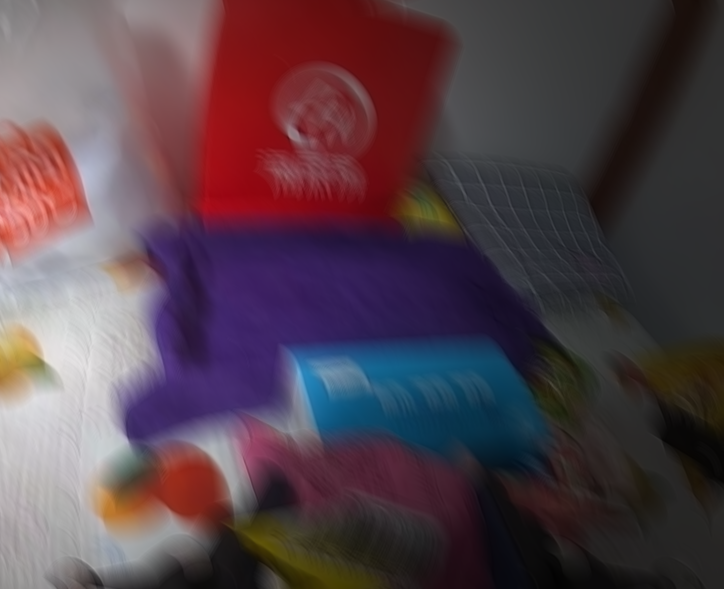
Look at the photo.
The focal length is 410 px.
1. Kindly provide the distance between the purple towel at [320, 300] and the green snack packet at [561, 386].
That's roughly 22.1 centimetres.
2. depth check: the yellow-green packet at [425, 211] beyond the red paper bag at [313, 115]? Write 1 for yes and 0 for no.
1
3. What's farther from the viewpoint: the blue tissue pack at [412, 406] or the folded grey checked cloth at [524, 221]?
The folded grey checked cloth lies farther out.
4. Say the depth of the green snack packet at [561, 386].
Looks like 28.5 centimetres.
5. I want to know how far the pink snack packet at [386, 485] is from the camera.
It's roughly 8.8 centimetres from the lens.
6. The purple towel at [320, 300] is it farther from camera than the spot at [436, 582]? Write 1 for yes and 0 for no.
1
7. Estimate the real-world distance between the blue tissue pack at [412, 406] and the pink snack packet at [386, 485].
The distance is about 13.2 centimetres.
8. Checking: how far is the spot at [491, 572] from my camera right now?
It's 7.4 centimetres away.
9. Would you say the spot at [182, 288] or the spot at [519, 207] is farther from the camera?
The more distant is the spot at [519, 207].
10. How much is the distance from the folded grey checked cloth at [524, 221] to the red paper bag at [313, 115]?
Around 35.0 centimetres.
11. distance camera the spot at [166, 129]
The spot at [166, 129] sits about 39.6 centimetres away.
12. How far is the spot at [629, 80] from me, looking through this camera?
Somewhere near 55.9 centimetres.
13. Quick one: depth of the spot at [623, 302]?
The depth is 68.4 centimetres.
